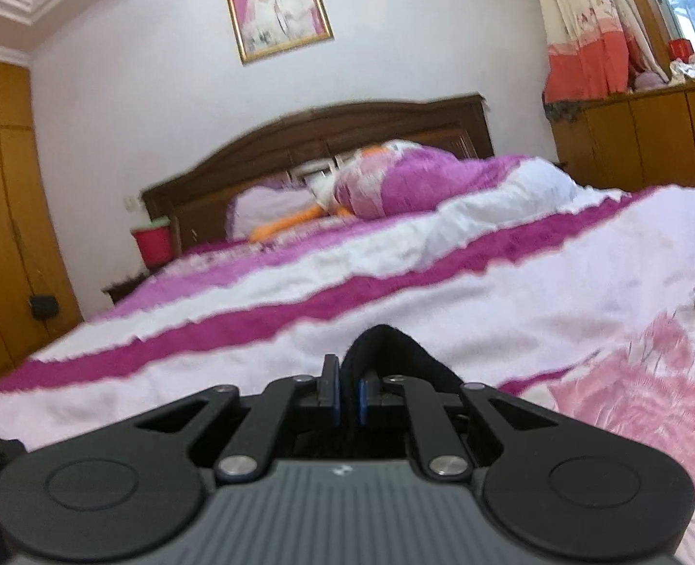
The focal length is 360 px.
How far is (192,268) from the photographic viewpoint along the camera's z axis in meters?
1.370

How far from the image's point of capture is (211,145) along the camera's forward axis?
6.312 ft

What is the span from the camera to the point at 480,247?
471 mm

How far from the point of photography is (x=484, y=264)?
0.393 metres

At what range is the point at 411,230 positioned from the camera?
0.609m

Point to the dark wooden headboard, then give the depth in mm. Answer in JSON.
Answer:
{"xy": [339, 132], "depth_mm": 1894}

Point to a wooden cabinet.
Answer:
(654, 132)

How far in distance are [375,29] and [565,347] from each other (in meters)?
2.174

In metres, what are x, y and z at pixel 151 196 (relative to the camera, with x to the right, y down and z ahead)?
(-1.216, -0.533, 1.954)

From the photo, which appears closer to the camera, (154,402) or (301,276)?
(154,402)

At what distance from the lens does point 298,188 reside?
71.80 inches

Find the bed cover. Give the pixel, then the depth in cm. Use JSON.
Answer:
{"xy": [532, 277], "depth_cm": 32.8}

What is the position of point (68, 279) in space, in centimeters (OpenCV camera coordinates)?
(-207.5, -1.0, 209.3)

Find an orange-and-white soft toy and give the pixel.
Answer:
(290,224)

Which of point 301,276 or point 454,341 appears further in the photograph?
point 301,276

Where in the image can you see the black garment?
[387,347]

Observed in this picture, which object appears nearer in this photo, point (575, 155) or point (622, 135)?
point (622, 135)

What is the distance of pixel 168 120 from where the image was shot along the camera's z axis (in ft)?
6.127

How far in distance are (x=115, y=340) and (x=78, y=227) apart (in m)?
2.057

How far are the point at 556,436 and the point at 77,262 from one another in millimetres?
2872

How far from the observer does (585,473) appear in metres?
0.047

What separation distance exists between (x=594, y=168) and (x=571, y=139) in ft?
0.841
